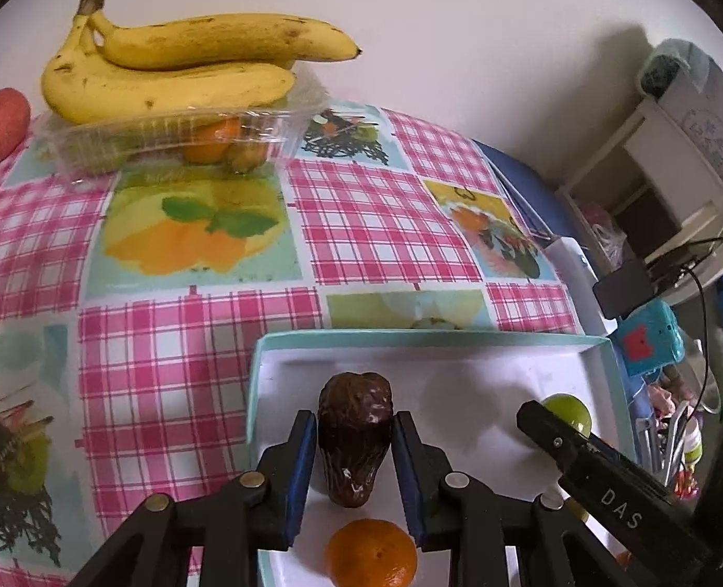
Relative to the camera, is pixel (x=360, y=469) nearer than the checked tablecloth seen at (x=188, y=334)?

yep

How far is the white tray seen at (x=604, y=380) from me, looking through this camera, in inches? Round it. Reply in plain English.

The distance between the lens and the white tray seen at (x=604, y=380) is 9 inches.

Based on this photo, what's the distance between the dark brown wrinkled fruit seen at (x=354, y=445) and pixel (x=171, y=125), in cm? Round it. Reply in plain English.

A straight line from the dark brown wrinkled fruit seen at (x=354, y=445) to pixel (x=171, y=125) would be 18 centimetres long.

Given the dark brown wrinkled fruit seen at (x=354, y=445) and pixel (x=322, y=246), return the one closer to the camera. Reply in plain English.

The dark brown wrinkled fruit seen at (x=354, y=445) and pixel (x=322, y=246) differ in depth, and the closer of them is the dark brown wrinkled fruit seen at (x=354, y=445).

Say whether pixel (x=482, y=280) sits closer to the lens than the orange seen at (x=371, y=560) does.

nope

